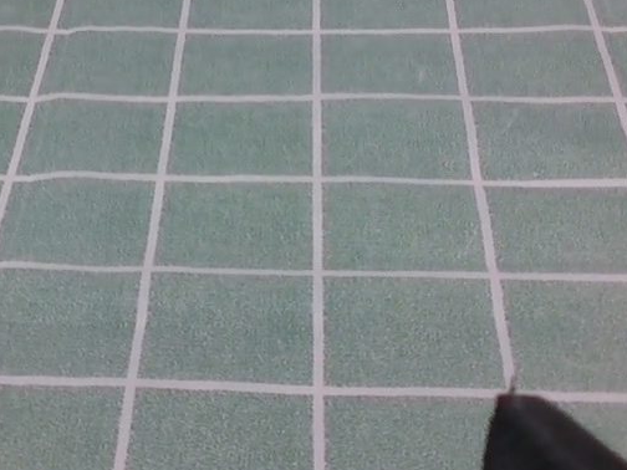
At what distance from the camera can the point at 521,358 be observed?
1.011 ft

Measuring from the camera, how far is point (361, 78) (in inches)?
15.30

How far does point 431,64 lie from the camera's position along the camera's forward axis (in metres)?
0.395

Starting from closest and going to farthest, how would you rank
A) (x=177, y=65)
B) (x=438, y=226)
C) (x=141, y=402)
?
(x=141, y=402) → (x=438, y=226) → (x=177, y=65)

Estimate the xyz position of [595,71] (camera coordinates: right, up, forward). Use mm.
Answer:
(95, 56, 394)

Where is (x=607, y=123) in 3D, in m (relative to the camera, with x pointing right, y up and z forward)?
(0.094, 0.036, 0.375)

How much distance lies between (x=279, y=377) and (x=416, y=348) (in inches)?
1.50

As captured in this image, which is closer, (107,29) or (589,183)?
(589,183)

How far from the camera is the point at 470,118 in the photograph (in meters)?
0.375

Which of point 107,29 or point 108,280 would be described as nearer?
point 108,280

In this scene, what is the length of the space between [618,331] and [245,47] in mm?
164

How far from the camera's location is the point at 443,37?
1.329 feet

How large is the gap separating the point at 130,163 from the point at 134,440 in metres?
0.104

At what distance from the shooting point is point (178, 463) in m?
0.282

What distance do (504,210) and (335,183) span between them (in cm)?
5.1

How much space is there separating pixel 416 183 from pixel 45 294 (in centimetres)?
11.9

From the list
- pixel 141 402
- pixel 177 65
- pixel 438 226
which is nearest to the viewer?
pixel 141 402

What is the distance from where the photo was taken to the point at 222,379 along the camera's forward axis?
299mm

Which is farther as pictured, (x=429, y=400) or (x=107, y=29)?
(x=107, y=29)

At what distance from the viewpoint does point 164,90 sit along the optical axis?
382 mm

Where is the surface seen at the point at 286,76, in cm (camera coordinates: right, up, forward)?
(-0.9, 5.5, 38.9)

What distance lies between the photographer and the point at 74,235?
1.096 feet

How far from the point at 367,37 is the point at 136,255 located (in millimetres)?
130
